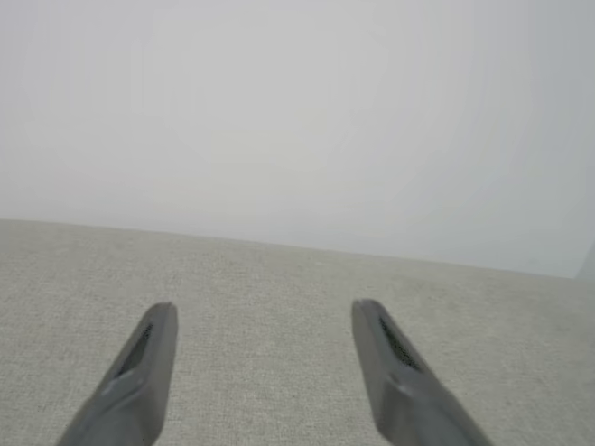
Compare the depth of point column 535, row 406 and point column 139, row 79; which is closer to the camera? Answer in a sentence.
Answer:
When point column 535, row 406 and point column 139, row 79 are compared by distance to the camera, the closer is point column 535, row 406.
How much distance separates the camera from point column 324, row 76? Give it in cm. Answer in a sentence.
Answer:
In camera coordinates, point column 324, row 76 has a depth of 63.8cm.
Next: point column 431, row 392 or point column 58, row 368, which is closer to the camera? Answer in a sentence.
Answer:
Of point column 58, row 368 and point column 431, row 392, the one nearer the lens is point column 431, row 392.
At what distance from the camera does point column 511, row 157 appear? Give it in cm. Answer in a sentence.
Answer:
From the look of it, point column 511, row 157 is 73.3cm from the camera.
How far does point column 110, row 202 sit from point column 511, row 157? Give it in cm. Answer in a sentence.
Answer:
Measured point to point, point column 511, row 157 and point column 110, row 202 are 63.2cm apart.
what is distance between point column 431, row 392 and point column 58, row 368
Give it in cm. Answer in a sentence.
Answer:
Measured in 3D, the distance from point column 431, row 392 to point column 58, row 368 is 28.5cm.
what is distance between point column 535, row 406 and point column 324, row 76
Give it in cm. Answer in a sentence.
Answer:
The 3D distance between point column 535, row 406 and point column 324, row 76 comes to 47.9cm.
